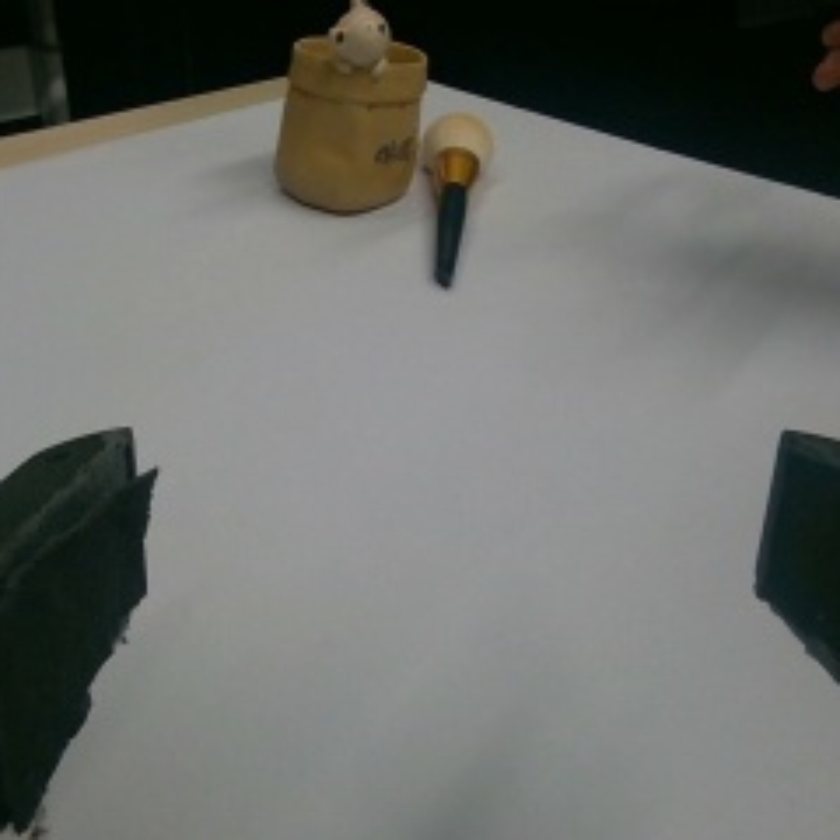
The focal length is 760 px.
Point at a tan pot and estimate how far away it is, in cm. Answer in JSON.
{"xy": [351, 113], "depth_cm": 39.0}
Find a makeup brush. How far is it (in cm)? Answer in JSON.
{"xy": [460, 141], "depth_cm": 45.2}
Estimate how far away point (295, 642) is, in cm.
20.4
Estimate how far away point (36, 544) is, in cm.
7.0
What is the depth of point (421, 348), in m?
0.33
